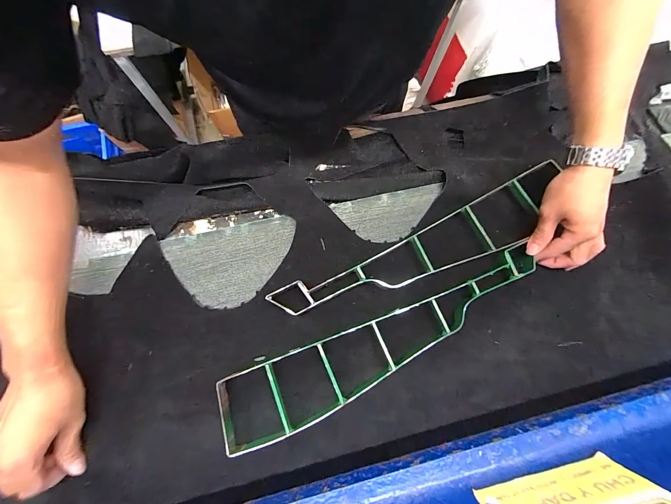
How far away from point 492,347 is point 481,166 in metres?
0.291

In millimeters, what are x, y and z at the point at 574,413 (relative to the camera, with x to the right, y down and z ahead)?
(250, 168, 300)

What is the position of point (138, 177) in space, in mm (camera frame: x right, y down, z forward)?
(-305, -116, 445)

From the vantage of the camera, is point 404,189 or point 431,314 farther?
point 404,189

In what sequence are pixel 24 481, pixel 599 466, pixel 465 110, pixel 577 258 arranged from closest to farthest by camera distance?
pixel 599 466
pixel 24 481
pixel 577 258
pixel 465 110

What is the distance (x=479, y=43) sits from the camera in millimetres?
1250

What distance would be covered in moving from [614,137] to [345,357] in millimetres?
423

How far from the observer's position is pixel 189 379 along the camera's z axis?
1.292ft

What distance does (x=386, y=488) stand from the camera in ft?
0.891

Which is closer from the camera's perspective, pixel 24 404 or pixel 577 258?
pixel 24 404

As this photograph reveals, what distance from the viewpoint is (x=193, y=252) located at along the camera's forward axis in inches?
17.00

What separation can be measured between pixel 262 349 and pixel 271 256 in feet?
0.446

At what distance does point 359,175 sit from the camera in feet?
1.584

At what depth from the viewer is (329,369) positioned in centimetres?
36.8

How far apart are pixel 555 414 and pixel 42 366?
1.826ft

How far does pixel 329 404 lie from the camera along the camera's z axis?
0.378 metres

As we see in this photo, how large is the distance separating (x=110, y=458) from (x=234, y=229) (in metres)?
0.320

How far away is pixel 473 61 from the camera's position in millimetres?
1306

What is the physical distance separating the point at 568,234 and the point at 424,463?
0.329 metres

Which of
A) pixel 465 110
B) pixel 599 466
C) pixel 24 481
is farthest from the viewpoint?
pixel 465 110

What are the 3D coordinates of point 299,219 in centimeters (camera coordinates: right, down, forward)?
(-5.7, -5.1, 45.1)

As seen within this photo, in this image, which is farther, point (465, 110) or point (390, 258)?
point (465, 110)

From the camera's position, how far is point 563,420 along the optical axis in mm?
297
